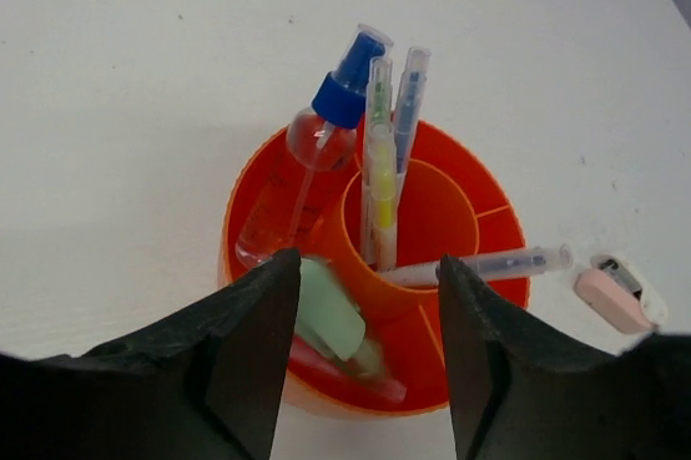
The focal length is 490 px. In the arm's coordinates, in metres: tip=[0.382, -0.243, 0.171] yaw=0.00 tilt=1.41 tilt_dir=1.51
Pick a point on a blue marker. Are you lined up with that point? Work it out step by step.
Blue marker: at (414, 76)
Going straight down, the gripper lands at: (322, 313)
Gap right in the picture: about 0.013 m
Gap up in the picture: about 0.073 m
Picture right, in the arm's axes = (cos(yaw), sin(yaw)) = (cos(0.00), sin(0.00)) = (1.000, 0.000)
Picture up, in the arm's axes = (-sin(yaw), cos(yaw)) = (0.000, 1.000)
Move = gap right * picture right + gap up * picture up = 0.013 * (1.000, 0.000) + 0.073 * (0.000, 1.000) = (0.013, 0.073) m
Goal = tip + move = (0.382, -0.243) + (0.013, 0.073) = (0.395, -0.170) m
Distance to move = sqrt(0.013^2 + 0.073^2) = 0.074 m
Lined up (within 0.02 m)? 0.074 >= 0.02, so no
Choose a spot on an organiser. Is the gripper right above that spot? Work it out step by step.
Organiser: at (455, 212)
Going straight down, the gripper lands at: (322, 313)
Gap right in the picture: about 0.056 m
Gap up in the picture: about 0.052 m
Picture right, in the arm's axes = (cos(yaw), sin(yaw)) = (cos(0.00), sin(0.00)) = (1.000, 0.000)
Picture up, in the arm's axes = (-sin(yaw), cos(yaw)) = (0.000, 1.000)
Move = gap right * picture right + gap up * picture up = 0.056 * (1.000, 0.000) + 0.052 * (0.000, 1.000) = (0.056, 0.052) m
Goal = tip + move = (0.382, -0.243) + (0.056, 0.052) = (0.438, -0.191) m
Distance to move = sqrt(0.056^2 + 0.052^2) = 0.076 m
Lined up (within 0.02 m)? 0.076 >= 0.02, so no
